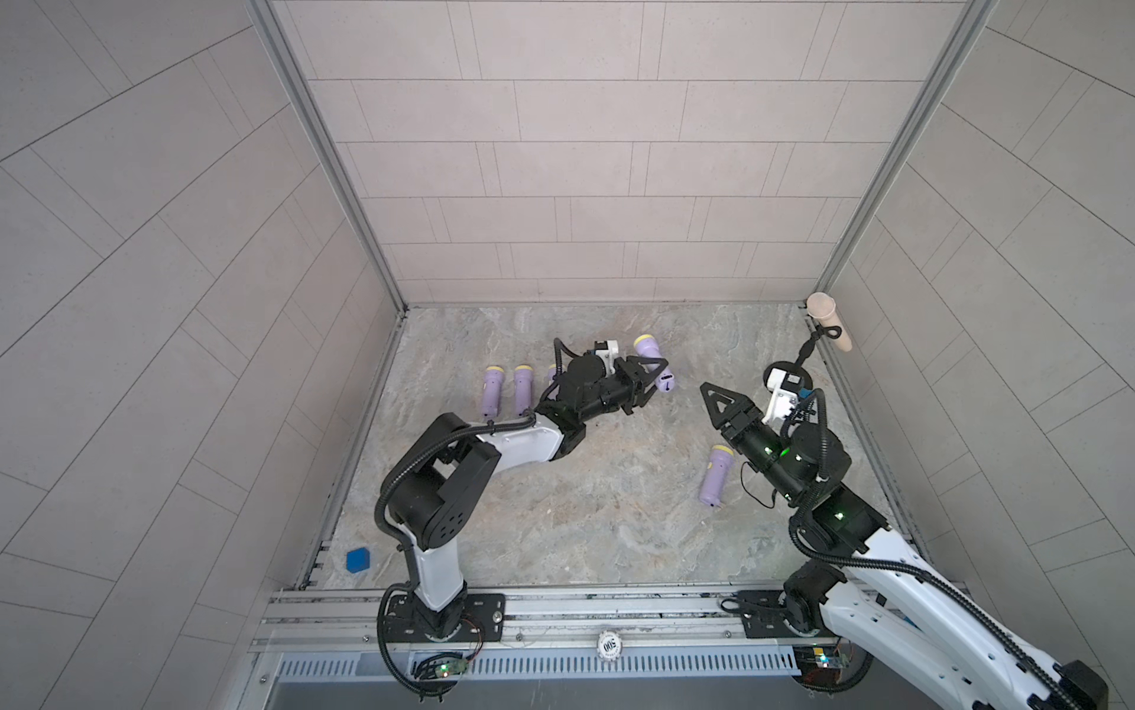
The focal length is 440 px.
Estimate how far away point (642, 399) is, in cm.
77.3
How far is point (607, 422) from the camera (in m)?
0.979
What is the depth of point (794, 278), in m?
1.189
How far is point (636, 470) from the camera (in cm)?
90.8
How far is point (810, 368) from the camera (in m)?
1.074
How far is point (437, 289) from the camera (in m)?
1.214
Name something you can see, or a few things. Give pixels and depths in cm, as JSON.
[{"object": "purple flashlight", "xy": [495, 374], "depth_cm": 100.4}, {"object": "beige microphone on stand", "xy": [821, 305], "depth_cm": 82.3}]
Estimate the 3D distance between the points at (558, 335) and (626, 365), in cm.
40.8
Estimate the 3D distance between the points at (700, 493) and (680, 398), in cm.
23.1
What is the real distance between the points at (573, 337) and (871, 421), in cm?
73.8
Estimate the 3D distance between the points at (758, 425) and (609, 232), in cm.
62.4
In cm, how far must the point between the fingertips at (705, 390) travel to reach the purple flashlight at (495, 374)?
50.2
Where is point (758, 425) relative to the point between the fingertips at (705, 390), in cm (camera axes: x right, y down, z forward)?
5.7, 4.2, -7.7
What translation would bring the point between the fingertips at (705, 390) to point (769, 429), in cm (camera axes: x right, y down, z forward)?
7.4, 4.8, -7.5
